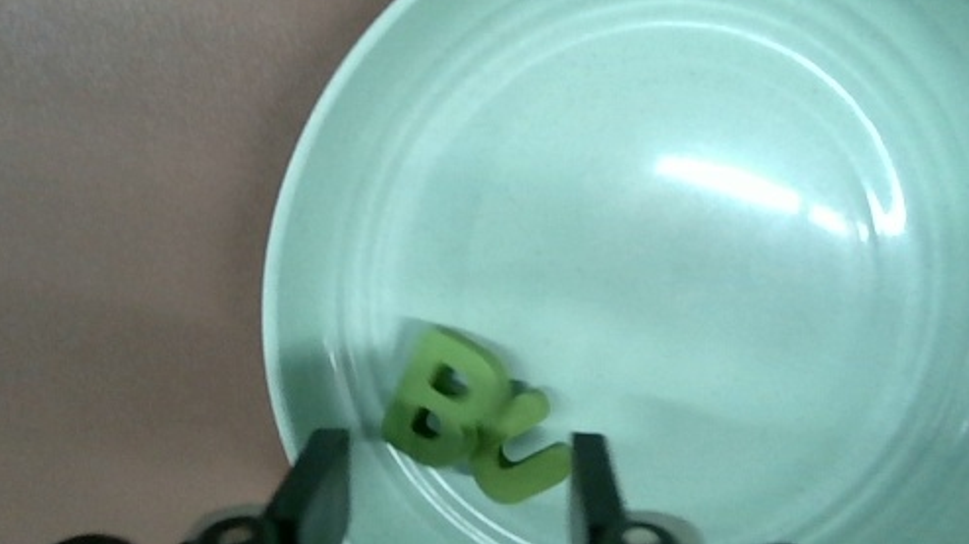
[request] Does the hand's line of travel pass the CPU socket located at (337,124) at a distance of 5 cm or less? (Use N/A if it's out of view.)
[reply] N/A
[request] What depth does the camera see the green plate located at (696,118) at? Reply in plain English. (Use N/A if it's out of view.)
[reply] The green plate located at (696,118) sits about 19.4 cm away.
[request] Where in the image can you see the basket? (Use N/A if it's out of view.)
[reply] N/A
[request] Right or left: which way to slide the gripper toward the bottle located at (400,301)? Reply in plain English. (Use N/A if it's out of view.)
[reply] N/A
